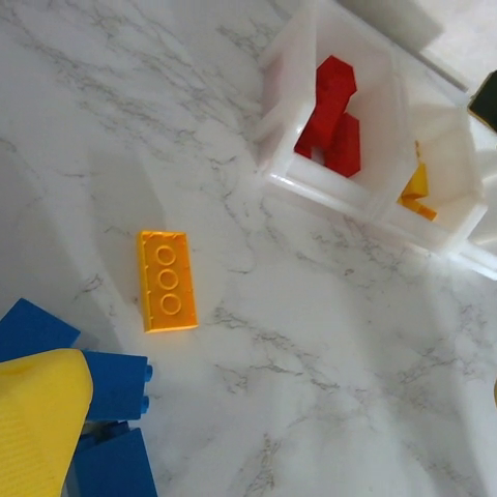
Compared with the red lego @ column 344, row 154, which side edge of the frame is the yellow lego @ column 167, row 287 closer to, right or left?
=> Left.
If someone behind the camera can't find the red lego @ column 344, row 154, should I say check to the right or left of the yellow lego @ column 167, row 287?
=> Right.
